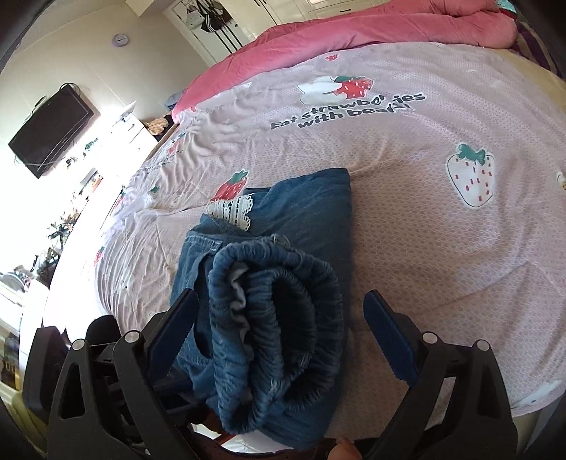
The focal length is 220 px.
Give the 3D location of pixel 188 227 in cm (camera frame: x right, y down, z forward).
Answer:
(-13.7, -0.8, 30.0)

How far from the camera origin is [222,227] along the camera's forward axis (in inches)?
7.95

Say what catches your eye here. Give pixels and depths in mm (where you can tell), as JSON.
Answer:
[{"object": "elastic waistband", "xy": [276, 318]}, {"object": "television", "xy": [53, 130]}, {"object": "pants", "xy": [311, 212], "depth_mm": 161}, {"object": "pink quilt", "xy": [353, 32]}]

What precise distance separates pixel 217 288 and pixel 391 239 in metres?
0.12

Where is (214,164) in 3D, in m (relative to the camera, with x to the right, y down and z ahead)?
(-0.123, -0.127, 0.377)

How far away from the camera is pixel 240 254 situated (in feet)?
0.29

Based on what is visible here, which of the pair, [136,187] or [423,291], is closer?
[423,291]

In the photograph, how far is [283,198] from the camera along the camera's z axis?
0.18 m

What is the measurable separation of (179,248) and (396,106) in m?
0.36

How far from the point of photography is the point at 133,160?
136.8 centimetres

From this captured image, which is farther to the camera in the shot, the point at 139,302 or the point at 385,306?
the point at 139,302

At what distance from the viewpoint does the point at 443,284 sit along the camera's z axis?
0.358ft

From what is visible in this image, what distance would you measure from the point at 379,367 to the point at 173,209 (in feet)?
1.30

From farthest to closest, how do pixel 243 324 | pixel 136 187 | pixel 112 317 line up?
pixel 136 187 → pixel 112 317 → pixel 243 324

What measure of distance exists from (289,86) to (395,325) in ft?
1.68

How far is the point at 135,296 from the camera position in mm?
290

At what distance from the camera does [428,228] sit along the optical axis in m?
0.13

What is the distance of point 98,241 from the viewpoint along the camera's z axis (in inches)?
20.86
